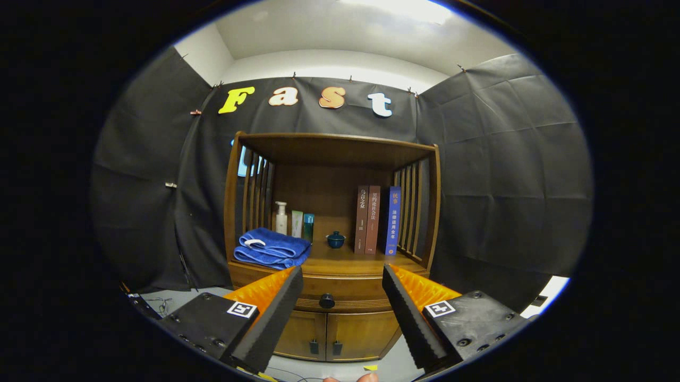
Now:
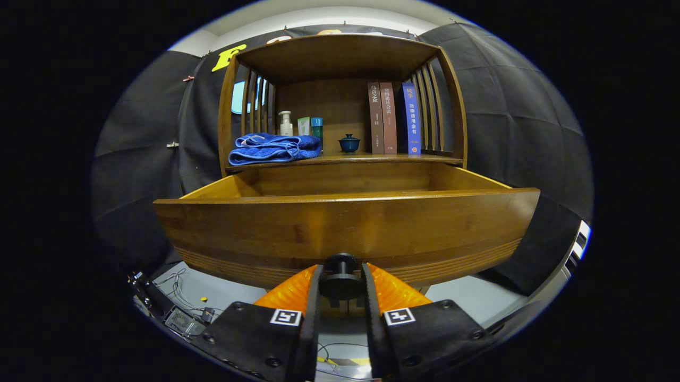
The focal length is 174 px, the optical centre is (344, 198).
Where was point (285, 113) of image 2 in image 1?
[281, 205]
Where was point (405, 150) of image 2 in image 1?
[383, 251]
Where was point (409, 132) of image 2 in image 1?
[388, 237]
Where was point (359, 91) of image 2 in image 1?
[351, 186]
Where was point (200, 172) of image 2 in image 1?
[193, 220]
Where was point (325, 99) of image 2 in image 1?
[318, 189]
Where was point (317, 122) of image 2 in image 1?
[310, 219]
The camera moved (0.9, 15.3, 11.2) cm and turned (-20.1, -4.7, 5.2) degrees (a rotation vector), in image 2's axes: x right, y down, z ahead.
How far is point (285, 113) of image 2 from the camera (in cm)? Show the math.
Match in image 1: (281, 205)
Lens distortion: too large to triangulate
Depth ≈ 48.2 cm
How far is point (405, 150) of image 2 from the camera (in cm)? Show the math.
Match in image 1: (383, 251)
Lens distortion: too large to triangulate
Depth ≈ 48.4 cm
